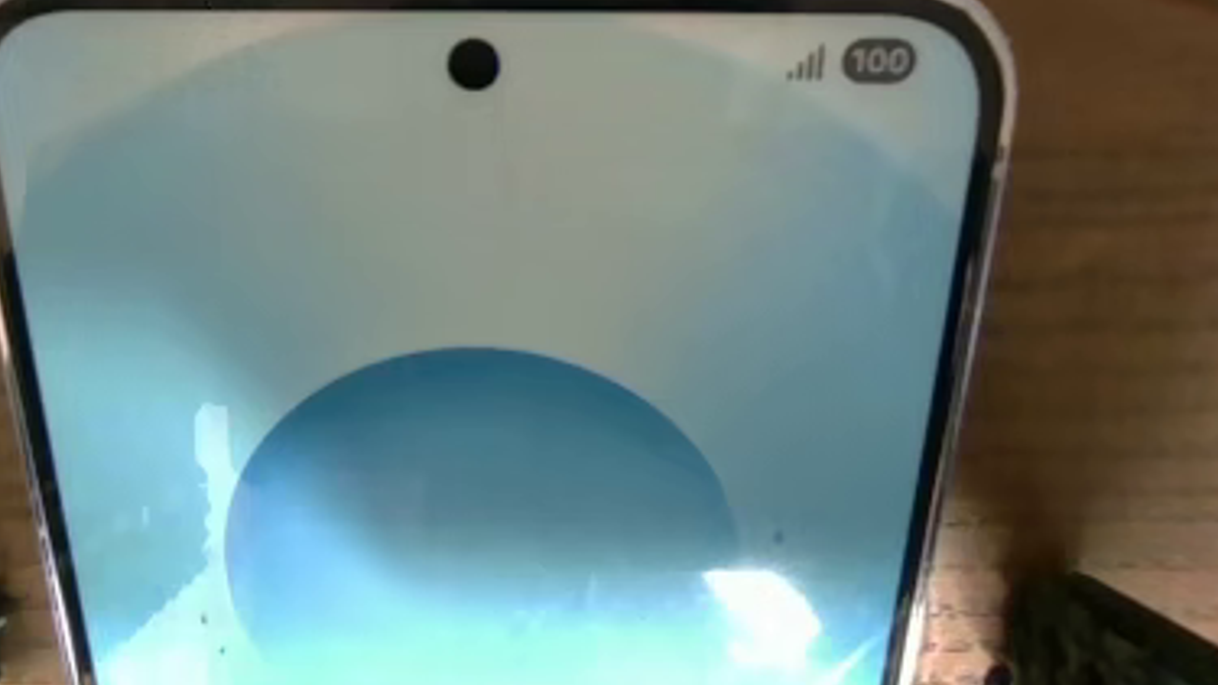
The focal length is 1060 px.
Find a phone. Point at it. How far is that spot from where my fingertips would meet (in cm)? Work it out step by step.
Where the fingertips would meet: pixel (491, 634), depth ≈ 9.5 cm
Phone: pixel (488, 254), depth ≈ 8.1 cm
Forward = object depth − fingertip depth = 8.1 − 9.5 = -1.4 cm
Right of the fingertips ≈ 0.0 cm
Down from the fingertips ≈ -3.4 cm
Total distance = √(forward² + right² + down²) = √((-1.4)² + 0.0² + (-3.4)²) = 3.7 cm
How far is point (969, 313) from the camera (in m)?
0.082
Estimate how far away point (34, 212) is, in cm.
8.0
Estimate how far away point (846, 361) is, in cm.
8.4
